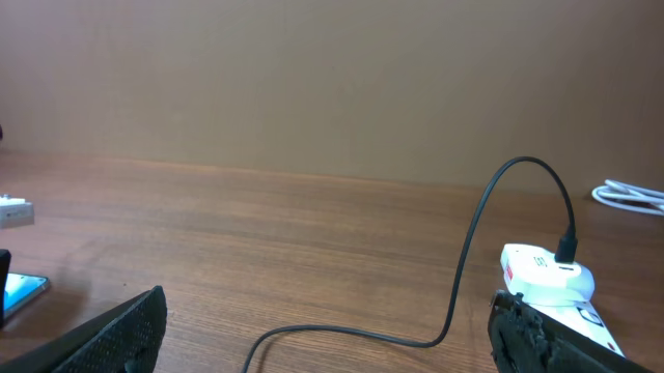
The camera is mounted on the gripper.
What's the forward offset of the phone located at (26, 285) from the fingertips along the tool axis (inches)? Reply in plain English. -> In the gripper's forward direction, the gap from the tips to the phone located at (26, 285) measures 8.2 in.
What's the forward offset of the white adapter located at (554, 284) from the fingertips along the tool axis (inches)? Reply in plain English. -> In the gripper's forward direction, the gap from the tips to the white adapter located at (554, 284) measures 6.5 in.
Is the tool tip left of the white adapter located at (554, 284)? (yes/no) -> yes
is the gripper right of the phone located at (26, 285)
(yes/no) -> yes
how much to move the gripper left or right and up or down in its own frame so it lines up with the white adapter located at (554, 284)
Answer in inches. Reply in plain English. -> To center the white adapter located at (554, 284) on the tool axis, the gripper moves 7.9 in to the right and 5.3 in down.
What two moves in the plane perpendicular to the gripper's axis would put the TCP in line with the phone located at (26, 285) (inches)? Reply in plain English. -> In gripper coordinates, pointing the fingers straight at the phone located at (26, 285) calls for a shift of 12.8 in to the left and 6.9 in down.
